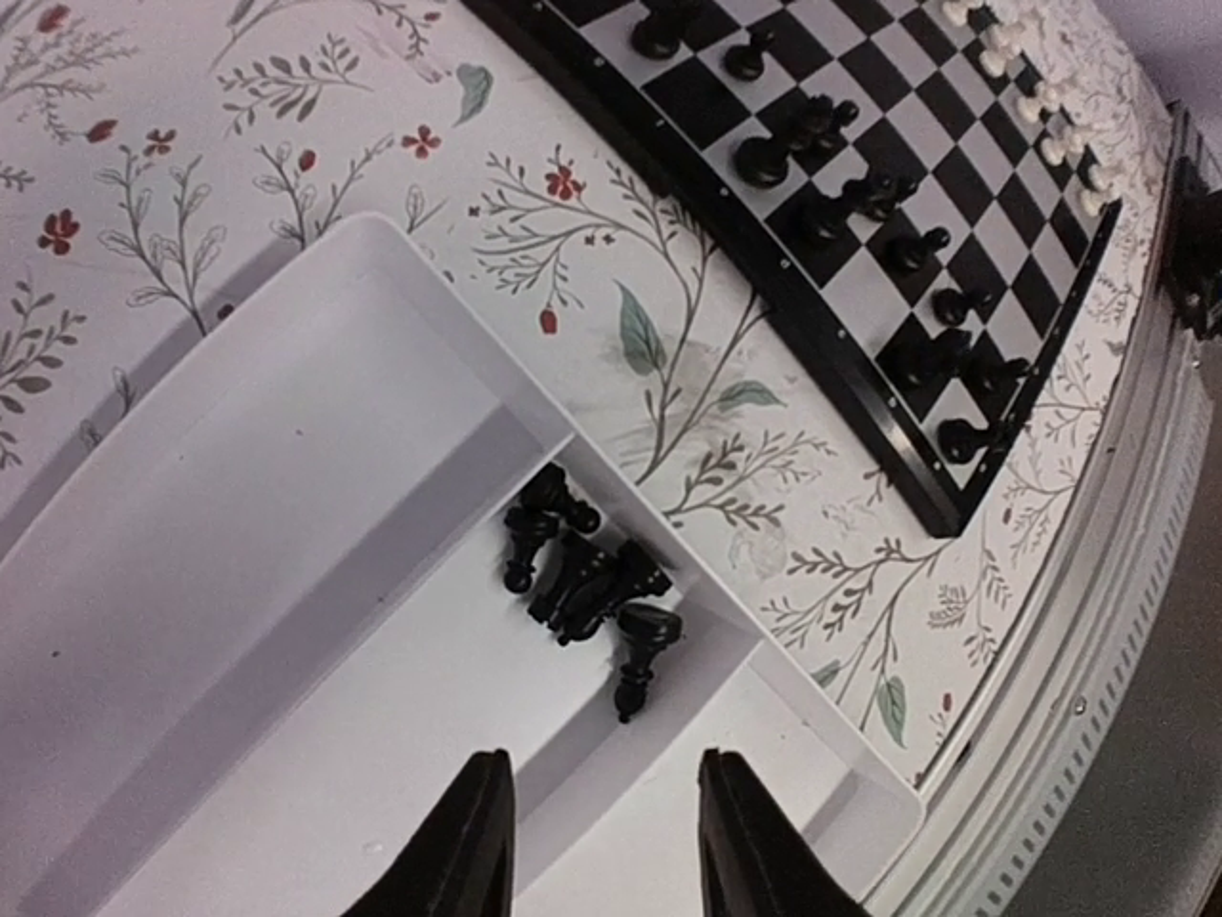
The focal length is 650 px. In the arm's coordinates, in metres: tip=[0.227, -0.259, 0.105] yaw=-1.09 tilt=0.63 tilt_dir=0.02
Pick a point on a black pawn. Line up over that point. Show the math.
Black pawn: at (531, 526)
Where the gripper would land: (509, 659)
Offset right in the picture ≈ 0.005 m
Offset up in the picture ≈ 0.040 m
Picture right, in the arm's axes = (cos(yaw), sin(yaw)) = (cos(-1.09), sin(-1.09)) = (0.462, -0.887)
Picture up, in the arm's axes = (-sin(yaw), cos(yaw)) = (0.887, 0.462)
Move = offset right × picture right + offset up × picture up = 0.005 × (0.462, -0.887) + 0.040 × (0.887, 0.462) = (0.038, 0.014) m
New position = tip + move = (0.227, -0.259) + (0.038, 0.014) = (0.265, -0.245) m
Distance to move = √(0.038² + 0.014²) = 0.040 m
Lined up before the move (within 0.02 m)? 0.040 ≥ 0.02, so no
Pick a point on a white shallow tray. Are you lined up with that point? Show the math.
White shallow tray: at (264, 644)
Where the gripper would land: (509, 659)
Offset right in the picture ≈ -0.072 m
Offset up in the picture ≈ 0.004 m
Picture right, in the arm's axes = (cos(yaw), sin(yaw)) = (cos(-1.09), sin(-1.09)) = (0.462, -0.887)
Picture up, in the arm's axes = (-sin(yaw), cos(yaw)) = (0.887, 0.462)
Move = offset right × picture right + offset up × picture up = -0.072 × (0.462, -0.887) + 0.004 × (0.887, 0.462) = (-0.030, 0.066) m
New position = tip + move = (0.227, -0.259) + (-0.030, 0.066) = (0.197, -0.193) m
Distance to move = √((-0.030)² + 0.066²) = 0.072 m
Lined up (within 0.02 m)? 0.072 ≥ 0.02, so no
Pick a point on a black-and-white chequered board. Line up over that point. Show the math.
Black-and-white chequered board: at (940, 123)
Where the gripper would land: (509, 659)
Offset right in the picture ≈ 0.185 m
Offset up in the picture ≈ 0.217 m
Picture right, in the arm's axes = (cos(yaw), sin(yaw)) = (cos(-1.09), sin(-1.09)) = (0.462, -0.887)
Picture up, in the arm's axes = (-sin(yaw), cos(yaw)) = (0.887, 0.462)
Move = offset right × picture right + offset up × picture up = 0.185 × (0.462, -0.887) + 0.217 × (0.887, 0.462) = (0.278, -0.064) m
New position = tip + move = (0.227, -0.259) + (0.278, -0.064) = (0.505, -0.323) m
Distance to move = √(0.278² + (-0.064)²) = 0.285 m
Lined up before the move (within 0.02 m)? 0.285 ≥ 0.02, so no
